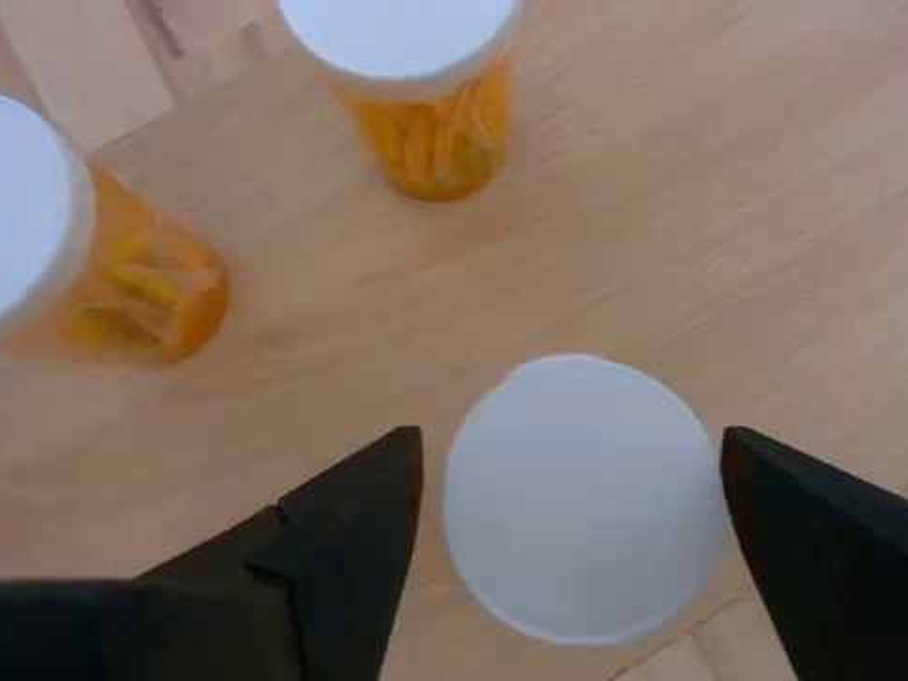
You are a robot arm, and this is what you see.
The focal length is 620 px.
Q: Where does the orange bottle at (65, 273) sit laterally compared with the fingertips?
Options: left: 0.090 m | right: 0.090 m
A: left: 0.090 m
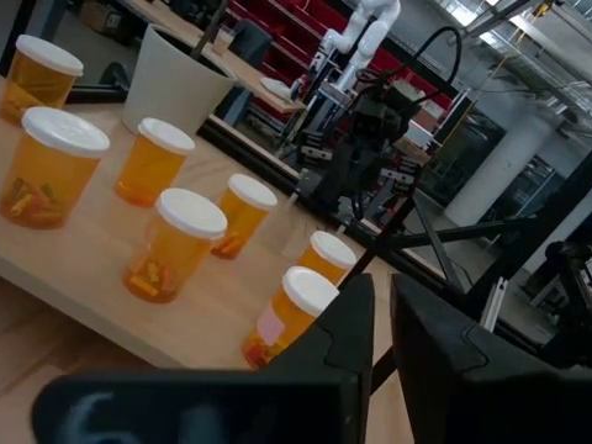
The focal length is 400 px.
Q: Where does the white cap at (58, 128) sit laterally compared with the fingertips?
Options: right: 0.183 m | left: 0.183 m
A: left: 0.183 m
